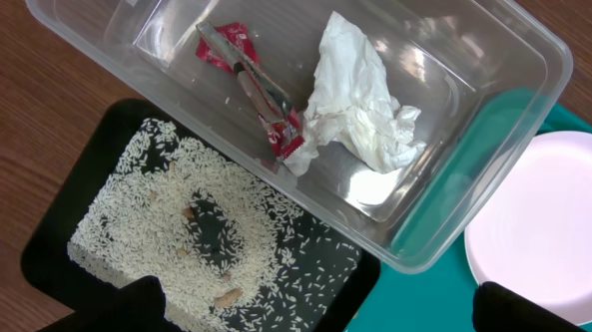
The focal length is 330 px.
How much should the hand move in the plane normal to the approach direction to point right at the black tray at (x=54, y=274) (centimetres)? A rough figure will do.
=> left 25 cm; down 14 cm
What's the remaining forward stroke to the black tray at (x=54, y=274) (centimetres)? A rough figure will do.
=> about 16 cm
